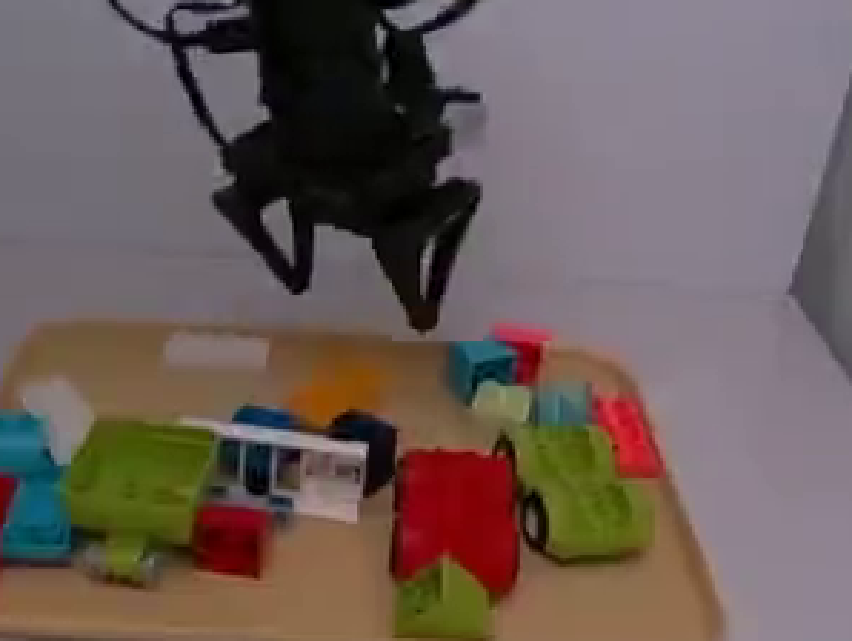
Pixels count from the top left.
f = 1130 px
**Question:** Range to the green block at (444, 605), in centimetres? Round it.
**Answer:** 50

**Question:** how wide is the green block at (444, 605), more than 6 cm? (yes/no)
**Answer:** No

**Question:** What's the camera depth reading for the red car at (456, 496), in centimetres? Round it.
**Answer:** 56

